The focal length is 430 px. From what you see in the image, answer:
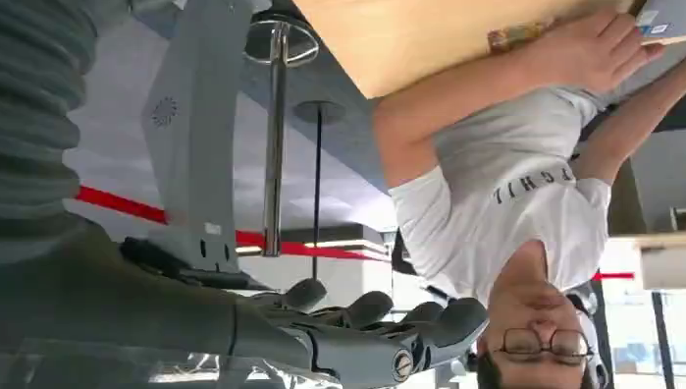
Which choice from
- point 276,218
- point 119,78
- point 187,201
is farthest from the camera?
point 119,78

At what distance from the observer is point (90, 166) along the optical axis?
3.384 meters

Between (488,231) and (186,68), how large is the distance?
1.025m

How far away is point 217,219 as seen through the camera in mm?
1276

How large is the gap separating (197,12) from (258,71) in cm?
76.0

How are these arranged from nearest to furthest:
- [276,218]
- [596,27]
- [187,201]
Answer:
[596,27] < [187,201] < [276,218]

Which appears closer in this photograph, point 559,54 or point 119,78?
point 559,54

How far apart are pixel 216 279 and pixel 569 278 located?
898 mm

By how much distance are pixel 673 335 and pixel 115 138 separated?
4.544m

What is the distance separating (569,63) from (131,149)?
3176mm

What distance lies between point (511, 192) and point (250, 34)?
4.514 ft

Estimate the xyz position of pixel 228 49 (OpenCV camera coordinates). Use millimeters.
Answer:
(-384, -486, 1464)

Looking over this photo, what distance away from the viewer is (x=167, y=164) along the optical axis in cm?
125.6

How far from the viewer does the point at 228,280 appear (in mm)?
1244

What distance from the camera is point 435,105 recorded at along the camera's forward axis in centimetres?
62.2

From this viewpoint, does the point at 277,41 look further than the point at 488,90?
Yes

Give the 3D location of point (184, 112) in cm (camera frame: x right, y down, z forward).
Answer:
(-46.3, -24.0, 127.7)

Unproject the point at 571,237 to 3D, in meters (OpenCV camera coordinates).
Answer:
(0.434, 0.081, 0.782)

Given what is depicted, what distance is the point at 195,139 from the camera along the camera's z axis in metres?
1.263

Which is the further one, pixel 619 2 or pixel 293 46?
pixel 293 46

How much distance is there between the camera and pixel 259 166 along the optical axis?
3397 millimetres

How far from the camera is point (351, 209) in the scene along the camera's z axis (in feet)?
15.865

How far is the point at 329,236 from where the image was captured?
18.784 feet
